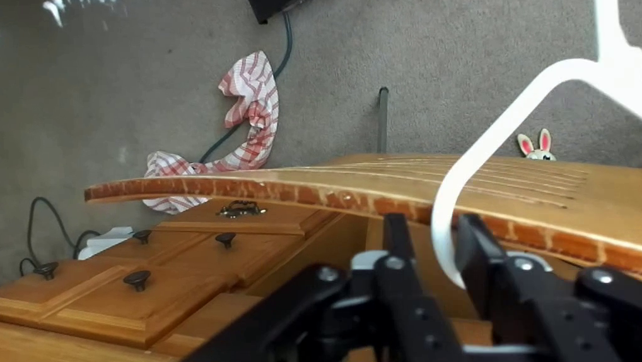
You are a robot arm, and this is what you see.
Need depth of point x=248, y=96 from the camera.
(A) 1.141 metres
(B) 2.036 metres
(A) 1.141 metres
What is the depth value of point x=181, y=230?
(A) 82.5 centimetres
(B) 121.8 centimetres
(A) 82.5 centimetres
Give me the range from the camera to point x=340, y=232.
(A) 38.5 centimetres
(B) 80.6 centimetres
(B) 80.6 centimetres
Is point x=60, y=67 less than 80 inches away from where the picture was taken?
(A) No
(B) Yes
(B) Yes
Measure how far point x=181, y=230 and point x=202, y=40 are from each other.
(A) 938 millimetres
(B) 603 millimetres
(B) 603 millimetres
